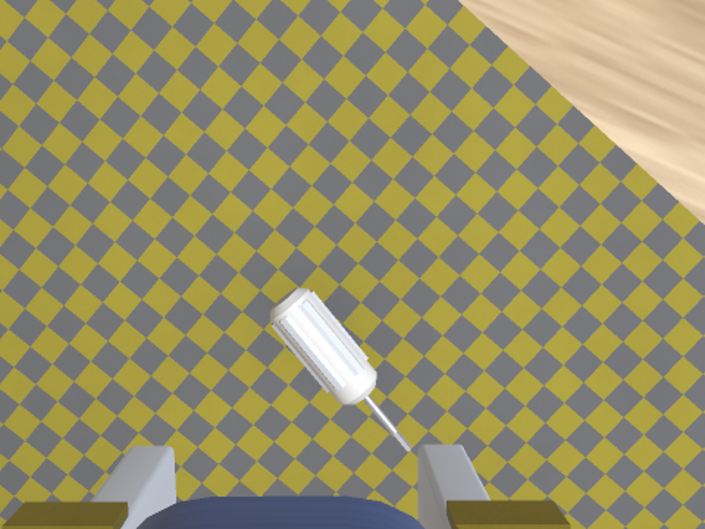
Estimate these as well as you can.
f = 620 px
From the camera, how far is the screwdriver at x=328, y=351? Give it in inches.
Answer: 9.5 inches.
Pixel x=387, y=80 — depth? Give it in inches.
Answer: 9.8 inches.
How far does the camera sit from pixel x=260, y=16? Give it in inches.
Answer: 9.6 inches.
For the log: distance between pixel x=260, y=16 and the screwdriver at x=328, y=351? Give it in inches.
Answer: 5.3 inches.
Can you tell how far pixel x=573, y=472 is from the camera? Give it in inches.
Answer: 10.8 inches.
Find the distance between pixel x=378, y=498 and the camera. Give it in inches.
Answer: 10.7 inches.
If I'm looking through this camera, how far away is pixel x=13, y=50? Give it in inches.
Answer: 9.5 inches.
